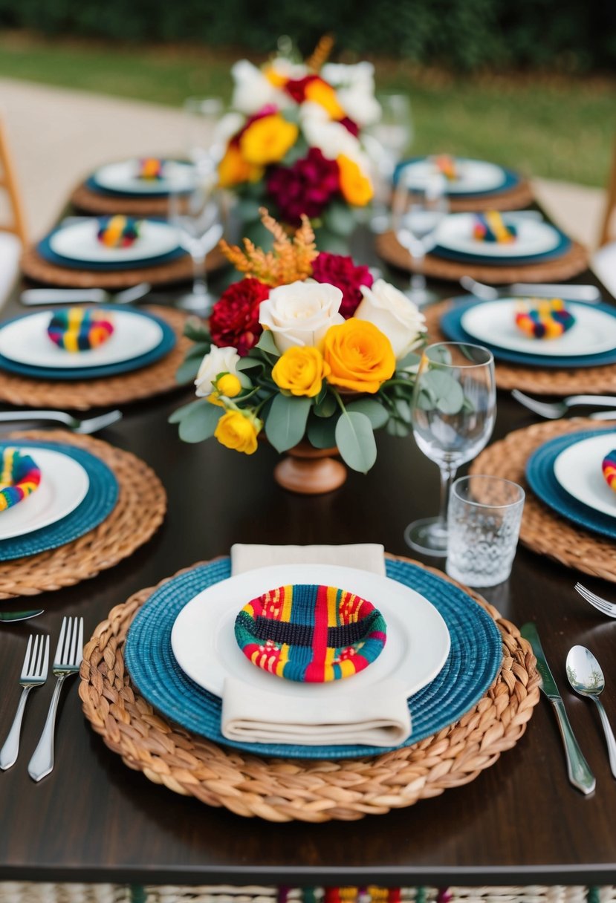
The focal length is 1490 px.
A straight line from the wine glass seen at (449, 423) to the linen napkin seen at (326, 708) would be 0.39 meters long.
From where the picture was taken, the linen napkin seen at (326, 708) is about 1.19 meters away.
Of the wine glass seen at (449, 423) and the round woven placemat seen at (300, 776), the shallower in depth is the round woven placemat.
Between the white round plate seen at (227, 659) and the flower arrangement seen at (302, 353), the nearer to the camera turns out to be the white round plate.
Relative to the point at (467, 771), the point at (365, 497) is further back by 0.45 meters.
Measured in 3D, the distance from the point at (365, 497) to the round woven placemat seen at (300, 776) is 0.51 meters.
The distance from the camera to the blue woven charger plate seen at (205, 707) comes out to 1.22 meters.
